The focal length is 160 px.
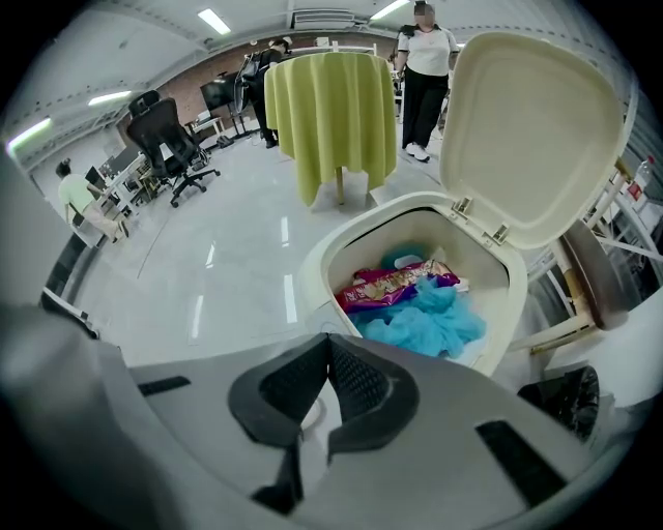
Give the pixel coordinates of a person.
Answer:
(425, 63)

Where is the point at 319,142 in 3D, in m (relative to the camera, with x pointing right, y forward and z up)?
(-0.040, 0.568, 0.492)

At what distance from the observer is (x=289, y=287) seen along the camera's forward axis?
0.61 metres

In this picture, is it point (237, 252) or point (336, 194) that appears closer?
point (237, 252)

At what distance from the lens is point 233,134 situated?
3245 mm

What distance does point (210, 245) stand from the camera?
0.83 m

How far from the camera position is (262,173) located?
1.33 meters

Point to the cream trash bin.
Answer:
(316, 281)

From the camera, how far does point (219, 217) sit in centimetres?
98.5

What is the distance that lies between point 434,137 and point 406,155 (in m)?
1.26

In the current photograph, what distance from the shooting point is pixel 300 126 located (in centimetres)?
54.5

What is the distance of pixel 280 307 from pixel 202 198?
59.54 inches

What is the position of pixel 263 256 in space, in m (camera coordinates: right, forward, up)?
(-0.317, 0.723, 0.014)

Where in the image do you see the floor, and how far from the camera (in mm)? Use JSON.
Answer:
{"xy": [208, 281], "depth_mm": 678}

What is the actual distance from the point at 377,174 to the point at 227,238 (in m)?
0.91

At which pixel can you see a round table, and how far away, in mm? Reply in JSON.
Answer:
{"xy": [332, 115], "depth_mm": 487}

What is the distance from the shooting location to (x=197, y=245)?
33.36 inches

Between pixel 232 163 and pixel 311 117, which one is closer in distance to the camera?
pixel 311 117

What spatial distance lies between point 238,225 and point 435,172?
153.5cm

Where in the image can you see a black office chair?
(167, 129)

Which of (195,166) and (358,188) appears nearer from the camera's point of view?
(358,188)

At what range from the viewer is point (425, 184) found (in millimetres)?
930
